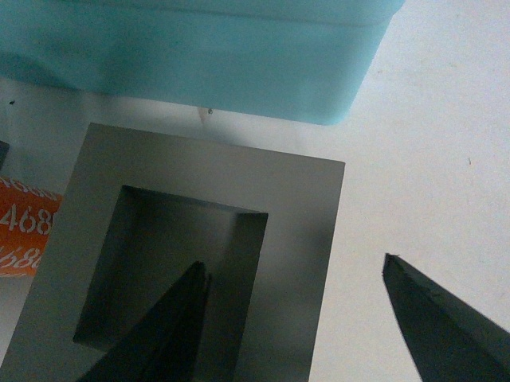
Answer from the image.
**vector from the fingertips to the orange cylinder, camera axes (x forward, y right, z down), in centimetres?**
(3.8, -10.9, -0.6)

